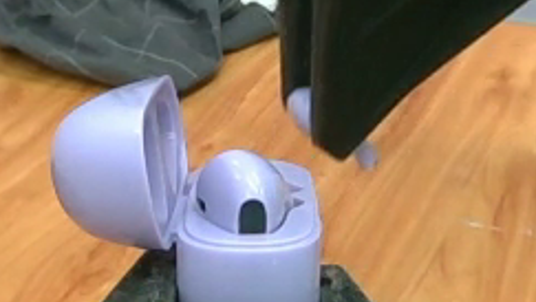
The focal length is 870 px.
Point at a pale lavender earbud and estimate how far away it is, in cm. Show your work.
Location: (243, 192)
Endpoints: (200, 172), (284, 214)
Size in pixels = √((284 − 200)² + (214 − 172)²) = 94 px
True size ≈ 1.3 cm
Depth = focal length × true size ÷ size in pixels = 870 × 1.3 ÷ 94 = 12.0 cm
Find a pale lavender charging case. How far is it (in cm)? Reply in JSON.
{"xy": [248, 289], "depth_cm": 11.2}
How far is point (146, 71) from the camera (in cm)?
66.7
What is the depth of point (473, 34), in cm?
23.3
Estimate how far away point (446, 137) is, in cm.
58.2
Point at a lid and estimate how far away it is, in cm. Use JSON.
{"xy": [120, 146], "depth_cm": 11.4}
